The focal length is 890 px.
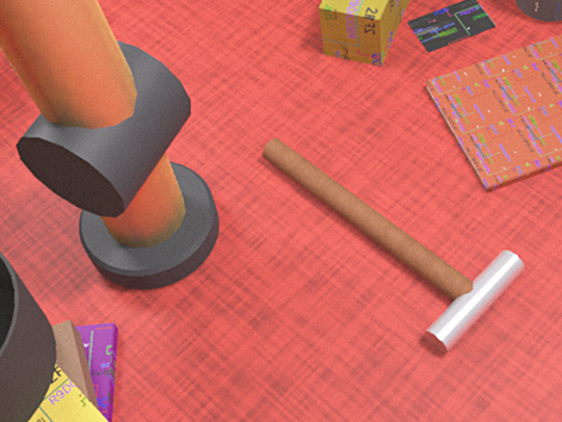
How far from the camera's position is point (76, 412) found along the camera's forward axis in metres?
0.742

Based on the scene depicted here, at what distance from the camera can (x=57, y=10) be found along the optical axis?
24.34 inches

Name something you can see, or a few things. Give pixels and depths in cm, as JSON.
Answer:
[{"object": "hammer", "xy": [406, 249], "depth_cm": 82.4}, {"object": "box", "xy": [364, 12], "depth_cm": 93.1}, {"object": "book", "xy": [542, 103], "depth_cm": 91.6}, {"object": "card", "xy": [451, 24], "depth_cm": 100.5}]

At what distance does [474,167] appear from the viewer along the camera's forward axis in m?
0.894

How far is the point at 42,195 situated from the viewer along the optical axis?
37.09 inches

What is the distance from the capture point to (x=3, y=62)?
1057 millimetres

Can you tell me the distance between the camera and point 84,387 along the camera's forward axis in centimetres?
76.4

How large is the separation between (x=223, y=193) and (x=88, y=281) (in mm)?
159

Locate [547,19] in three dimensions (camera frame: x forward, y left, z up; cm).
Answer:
(98.1, -29.7, 21.3)

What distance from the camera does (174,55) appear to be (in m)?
1.031

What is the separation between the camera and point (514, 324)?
0.796m

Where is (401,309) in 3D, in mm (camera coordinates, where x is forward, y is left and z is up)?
(818, -111, -91)
